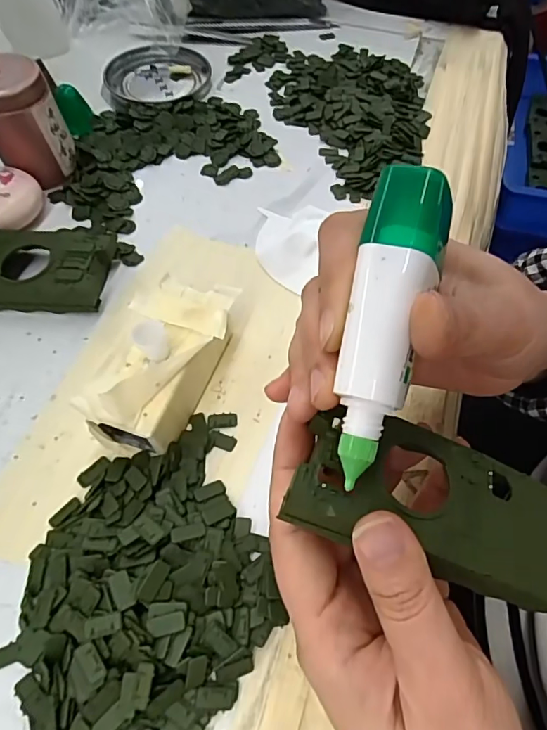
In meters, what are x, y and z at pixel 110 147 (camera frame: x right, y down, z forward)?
(-0.107, -0.151, 0.361)

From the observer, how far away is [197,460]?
245mm

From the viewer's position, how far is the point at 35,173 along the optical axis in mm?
348

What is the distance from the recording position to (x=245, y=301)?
0.293 m

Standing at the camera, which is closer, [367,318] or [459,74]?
[367,318]

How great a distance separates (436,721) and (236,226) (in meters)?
0.277

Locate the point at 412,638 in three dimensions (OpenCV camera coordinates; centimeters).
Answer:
(4.1, 7.9, 14.1)

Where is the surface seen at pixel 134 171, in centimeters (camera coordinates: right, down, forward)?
(-9.0, -13.3, 35.6)

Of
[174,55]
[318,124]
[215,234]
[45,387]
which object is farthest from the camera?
[174,55]

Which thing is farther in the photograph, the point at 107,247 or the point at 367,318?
the point at 107,247

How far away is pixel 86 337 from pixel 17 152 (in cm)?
13.7

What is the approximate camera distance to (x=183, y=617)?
20.1 centimetres

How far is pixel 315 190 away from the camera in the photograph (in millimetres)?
339

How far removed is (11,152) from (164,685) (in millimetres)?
311

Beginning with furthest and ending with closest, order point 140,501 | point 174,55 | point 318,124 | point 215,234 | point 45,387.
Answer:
point 174,55 → point 318,124 → point 215,234 → point 45,387 → point 140,501

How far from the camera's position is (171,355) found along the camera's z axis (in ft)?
0.786

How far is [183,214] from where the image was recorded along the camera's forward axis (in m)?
0.333

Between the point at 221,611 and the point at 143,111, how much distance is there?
1.113ft

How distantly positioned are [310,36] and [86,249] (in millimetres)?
307

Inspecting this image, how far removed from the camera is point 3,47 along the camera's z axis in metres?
0.439

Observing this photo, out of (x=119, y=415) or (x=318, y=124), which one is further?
(x=318, y=124)

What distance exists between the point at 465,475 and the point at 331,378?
0.064 metres

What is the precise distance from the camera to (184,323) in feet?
0.816
